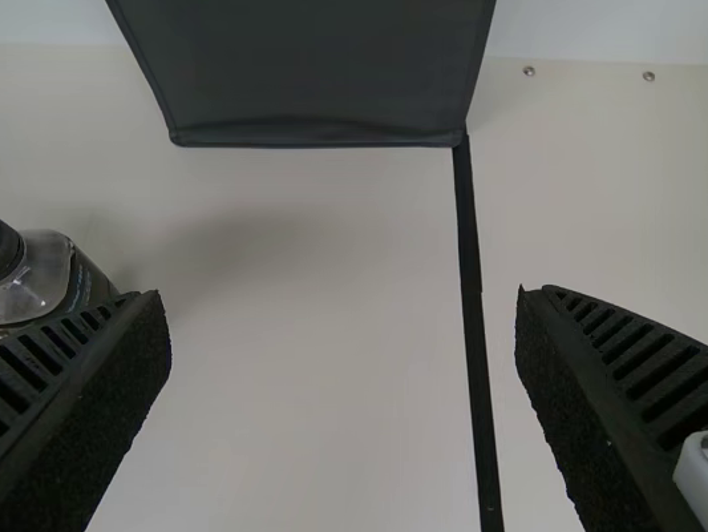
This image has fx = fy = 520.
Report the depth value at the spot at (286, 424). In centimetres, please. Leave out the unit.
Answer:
41.8
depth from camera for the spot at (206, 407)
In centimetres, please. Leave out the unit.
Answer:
42.5
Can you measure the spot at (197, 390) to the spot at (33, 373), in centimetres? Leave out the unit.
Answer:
36.4
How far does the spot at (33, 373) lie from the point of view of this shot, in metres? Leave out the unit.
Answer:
0.085
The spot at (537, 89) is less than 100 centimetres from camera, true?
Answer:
Yep
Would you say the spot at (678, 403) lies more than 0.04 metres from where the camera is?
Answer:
Yep
